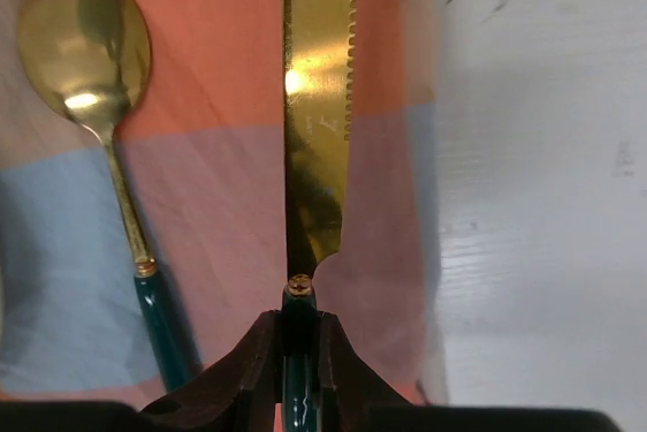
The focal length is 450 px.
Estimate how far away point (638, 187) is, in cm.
16.8
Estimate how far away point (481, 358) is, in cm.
20.5
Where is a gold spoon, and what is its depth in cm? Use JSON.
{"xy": [83, 42], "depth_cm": 13.9}
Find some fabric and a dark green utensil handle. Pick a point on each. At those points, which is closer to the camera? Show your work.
Fabric: at (200, 143), depth: about 15.4 cm
Dark green utensil handle: at (165, 327), depth: about 18.6 cm
Compare the depths: 15.4 < 18.6
Closer: fabric
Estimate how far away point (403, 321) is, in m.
0.187
